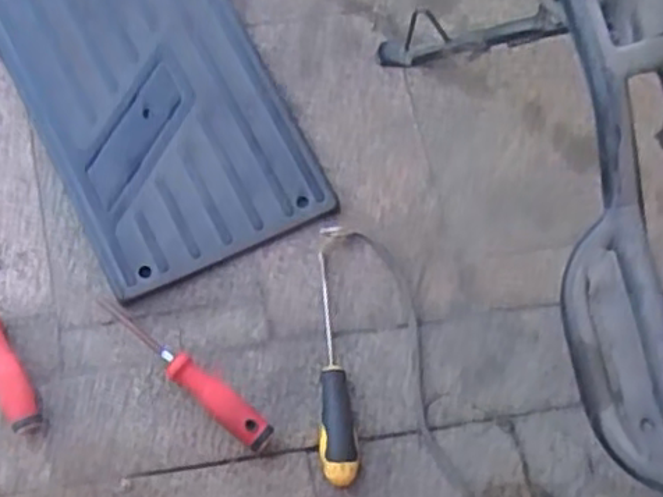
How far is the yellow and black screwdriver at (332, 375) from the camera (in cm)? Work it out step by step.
Opposite edges: (323, 234), (345, 488)
Physical size across the line of sight ~ 24.6 cm
Apparent size = sqrt((345 - 323)**2 + (488 - 234)**2) = 255 px
Focal length ~ 810 px
Depth = focal length * physical size / apparent size = 810 * 24.6 / 255 = 78.1 cm
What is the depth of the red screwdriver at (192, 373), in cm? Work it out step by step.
Opposite edges: (104, 299), (267, 444)
Physical size across the line of sight ~ 20.8 cm
Apparent size = sqrt((267 - 104)**2 + (444 - 299)**2) = 218 px
Depth = focal length * physical size / apparent size = 810 * 20.8 / 218 = 77.3 cm
